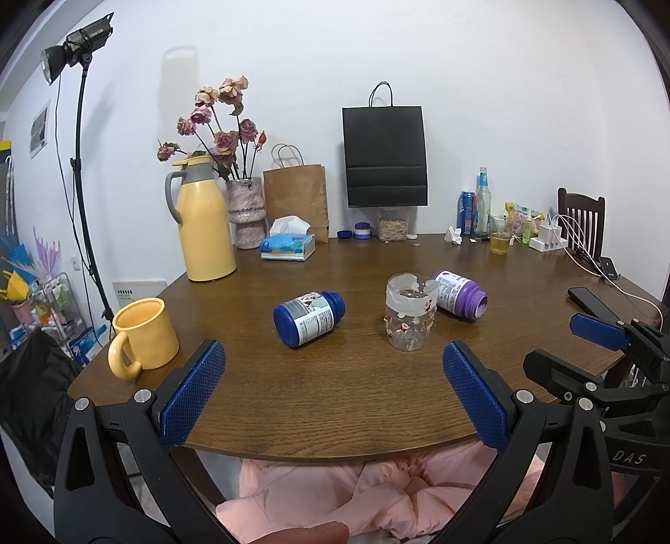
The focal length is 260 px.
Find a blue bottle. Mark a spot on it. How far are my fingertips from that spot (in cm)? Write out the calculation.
Where the fingertips would meet: pixel (331, 332), depth ≈ 13.1 cm
Blue bottle: pixel (309, 318), depth ≈ 33.5 cm
Forward = object depth - fingertip depth = 33.5 - 13.1 = 20.4 cm
Right of the fingertips ≈ -3.0 cm
Down from the fingertips ≈ 3.5 cm
Distance = sqrt(forward^2 + right^2 + down^2) = sqrt(20.4^2 + (-3.0)^2 + 3.5^2) = 20.9 cm
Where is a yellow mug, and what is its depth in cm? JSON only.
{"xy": [140, 339], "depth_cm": 27.1}
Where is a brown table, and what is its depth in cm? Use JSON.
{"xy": [335, 398], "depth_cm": 26.2}
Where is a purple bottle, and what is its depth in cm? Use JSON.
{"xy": [459, 295], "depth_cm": 36.7}
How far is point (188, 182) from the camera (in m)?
0.53
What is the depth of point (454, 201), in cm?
88.4
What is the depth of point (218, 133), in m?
0.62
